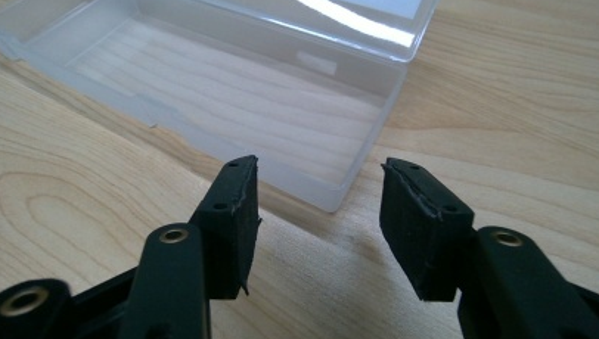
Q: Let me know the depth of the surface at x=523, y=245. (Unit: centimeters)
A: It's roughly 6.6 centimeters from the lens.
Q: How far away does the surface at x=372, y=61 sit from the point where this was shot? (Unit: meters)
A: Roughly 0.171 meters from the viewpoint.
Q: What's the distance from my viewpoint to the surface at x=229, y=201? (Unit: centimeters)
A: About 7.6 centimeters from the camera.
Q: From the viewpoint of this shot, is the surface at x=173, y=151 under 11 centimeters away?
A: No
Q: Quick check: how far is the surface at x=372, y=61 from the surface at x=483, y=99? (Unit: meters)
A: Just about 0.057 meters.
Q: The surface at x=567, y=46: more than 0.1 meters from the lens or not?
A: Yes
